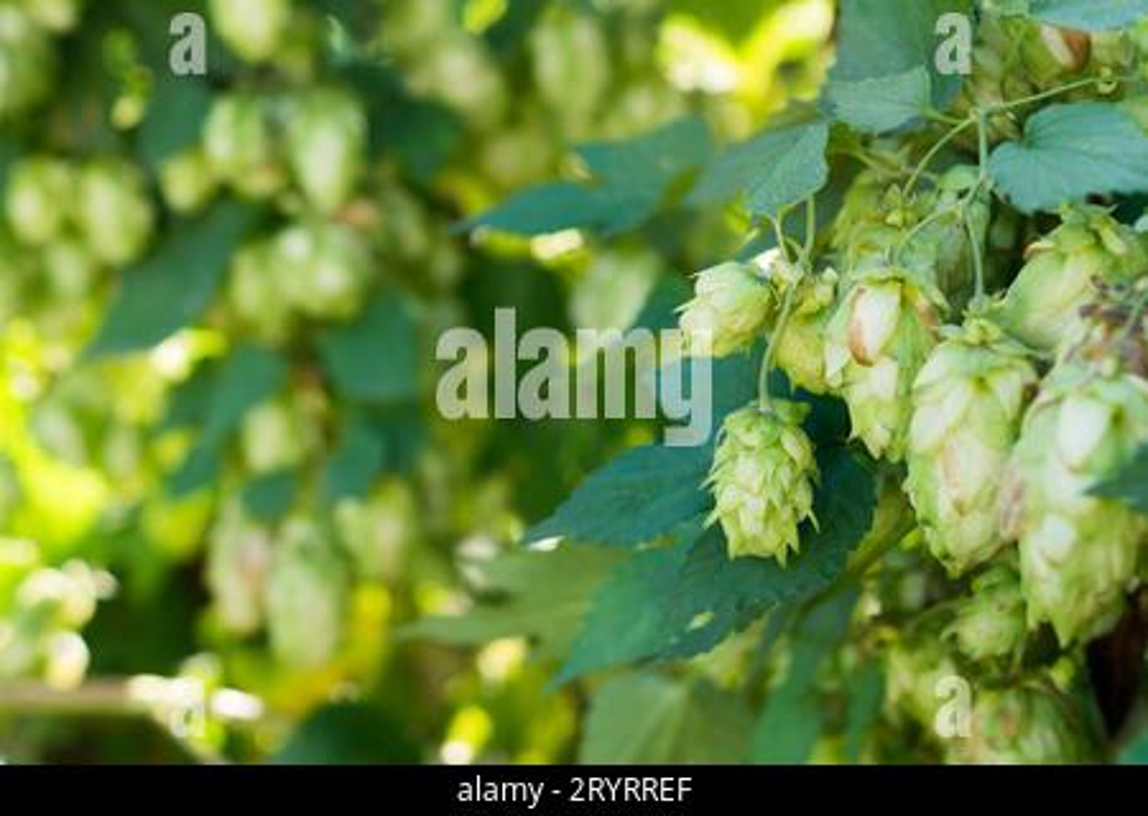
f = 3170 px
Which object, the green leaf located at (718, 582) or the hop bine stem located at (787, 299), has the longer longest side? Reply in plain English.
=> The green leaf wins.
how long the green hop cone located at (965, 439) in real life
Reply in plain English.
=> It measures roughly 4.0 cm.
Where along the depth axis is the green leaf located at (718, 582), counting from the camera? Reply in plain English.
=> 54.3 cm, roughly.
